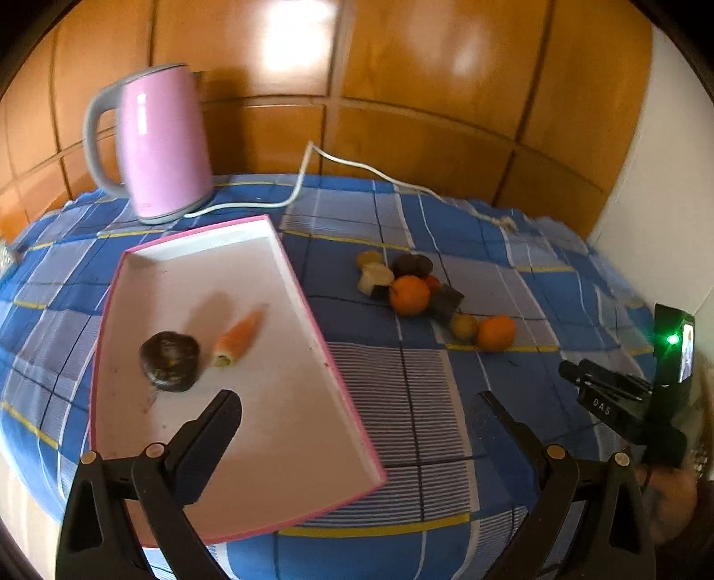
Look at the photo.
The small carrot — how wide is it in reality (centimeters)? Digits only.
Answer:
2.2
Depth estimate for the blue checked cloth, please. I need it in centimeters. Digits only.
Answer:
39.7
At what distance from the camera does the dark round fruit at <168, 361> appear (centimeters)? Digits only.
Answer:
16.1
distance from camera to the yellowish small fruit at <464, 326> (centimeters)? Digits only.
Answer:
24.4
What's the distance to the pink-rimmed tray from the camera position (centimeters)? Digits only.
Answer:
17.6
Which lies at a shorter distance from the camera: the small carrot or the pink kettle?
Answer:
small carrot
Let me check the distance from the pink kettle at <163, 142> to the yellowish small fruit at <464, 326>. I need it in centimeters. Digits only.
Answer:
43.1
